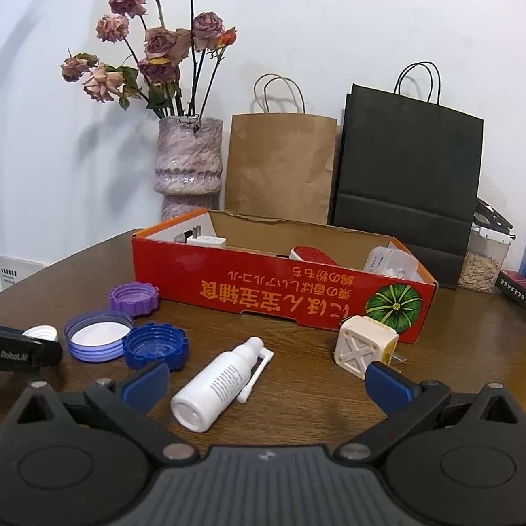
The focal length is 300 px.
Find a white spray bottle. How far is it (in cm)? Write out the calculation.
Location: (219, 384)
Opposite edges: (205, 367), (236, 397)
Size in pixels = √((236 - 205)² + (397 - 367)²) = 43 px
True size ≈ 2.8 cm
Depth = focal length × true size / size in pixels = 300 × 2.8 / 43 = 19.5 cm
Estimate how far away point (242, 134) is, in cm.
52.2
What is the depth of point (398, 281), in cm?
26.8
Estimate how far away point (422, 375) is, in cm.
24.5
